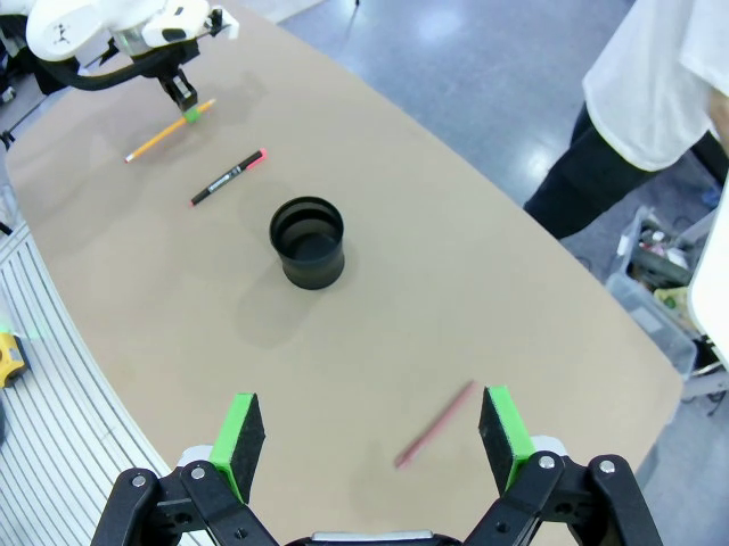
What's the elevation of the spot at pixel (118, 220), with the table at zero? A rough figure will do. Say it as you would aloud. zero centimetres
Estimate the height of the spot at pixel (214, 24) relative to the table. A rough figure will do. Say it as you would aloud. eighteen centimetres
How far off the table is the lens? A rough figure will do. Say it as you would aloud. fifty-one centimetres
